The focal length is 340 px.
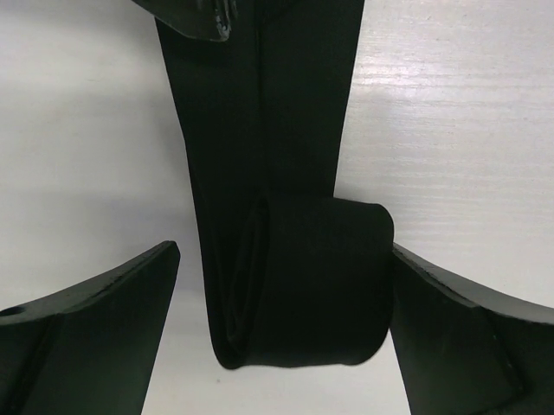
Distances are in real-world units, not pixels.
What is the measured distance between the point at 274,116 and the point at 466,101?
76 mm

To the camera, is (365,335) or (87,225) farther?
(87,225)

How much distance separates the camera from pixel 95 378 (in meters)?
0.085

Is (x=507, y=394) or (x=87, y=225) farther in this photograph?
(x=87, y=225)

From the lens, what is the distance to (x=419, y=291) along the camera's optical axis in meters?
0.105

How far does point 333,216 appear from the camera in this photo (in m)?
0.121

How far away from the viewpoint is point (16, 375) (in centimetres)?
6.1

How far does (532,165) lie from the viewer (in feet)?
0.469

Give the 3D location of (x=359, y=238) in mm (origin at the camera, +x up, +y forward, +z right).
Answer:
(-11, 119, 29)

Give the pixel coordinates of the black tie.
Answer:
[303, 286]

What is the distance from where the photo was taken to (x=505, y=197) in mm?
149

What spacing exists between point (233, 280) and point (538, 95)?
0.143 m

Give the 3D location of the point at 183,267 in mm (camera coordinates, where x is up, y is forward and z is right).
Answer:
(-30, 166, -46)

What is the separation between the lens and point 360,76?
5.14 inches

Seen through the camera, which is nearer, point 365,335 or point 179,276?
point 365,335

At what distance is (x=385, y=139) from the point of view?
0.140 metres

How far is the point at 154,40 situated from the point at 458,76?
11.5 cm

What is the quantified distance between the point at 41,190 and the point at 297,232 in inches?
4.72
